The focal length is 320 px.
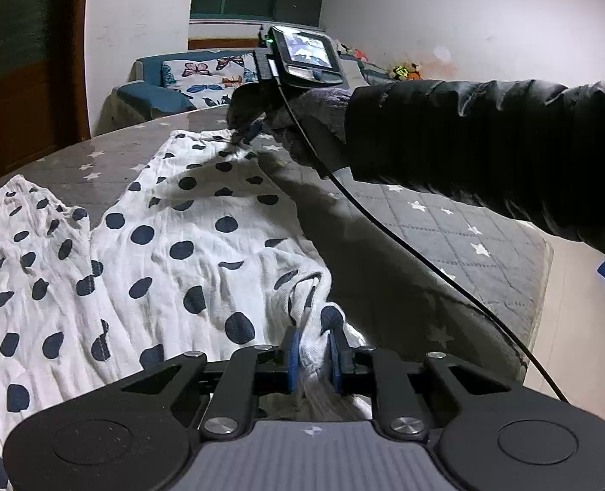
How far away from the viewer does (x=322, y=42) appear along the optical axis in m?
0.317

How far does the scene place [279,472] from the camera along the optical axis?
4.6 centimetres

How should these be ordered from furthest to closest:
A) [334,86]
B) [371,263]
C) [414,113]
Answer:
[334,86] → [371,263] → [414,113]

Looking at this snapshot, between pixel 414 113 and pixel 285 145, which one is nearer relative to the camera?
pixel 414 113

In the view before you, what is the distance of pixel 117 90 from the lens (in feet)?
4.894

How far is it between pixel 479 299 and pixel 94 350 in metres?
0.290

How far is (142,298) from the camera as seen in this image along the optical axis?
7.82 inches

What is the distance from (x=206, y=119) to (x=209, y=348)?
0.504 m

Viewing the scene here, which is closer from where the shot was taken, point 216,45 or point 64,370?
point 64,370

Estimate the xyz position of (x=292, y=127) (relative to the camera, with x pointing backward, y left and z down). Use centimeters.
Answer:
(-32.5, 1.1, -12.6)

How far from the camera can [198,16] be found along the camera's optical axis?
88.82 inches

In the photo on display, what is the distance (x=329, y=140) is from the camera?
0.306 metres

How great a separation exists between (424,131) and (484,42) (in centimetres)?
293.2

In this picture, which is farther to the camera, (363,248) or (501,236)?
(501,236)

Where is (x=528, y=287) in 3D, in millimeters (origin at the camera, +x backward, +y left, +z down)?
(-260, -226, 40)

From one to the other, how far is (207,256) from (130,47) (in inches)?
84.05

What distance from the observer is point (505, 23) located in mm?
1835

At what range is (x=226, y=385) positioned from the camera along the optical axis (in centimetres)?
7.6

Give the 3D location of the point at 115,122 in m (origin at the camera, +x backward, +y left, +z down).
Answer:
(-1.669, 1.190, -0.788)

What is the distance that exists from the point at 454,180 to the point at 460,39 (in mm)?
3009

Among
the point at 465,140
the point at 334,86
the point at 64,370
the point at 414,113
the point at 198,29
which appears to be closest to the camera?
the point at 64,370

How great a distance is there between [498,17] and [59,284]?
3232mm

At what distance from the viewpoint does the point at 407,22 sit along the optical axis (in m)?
2.481
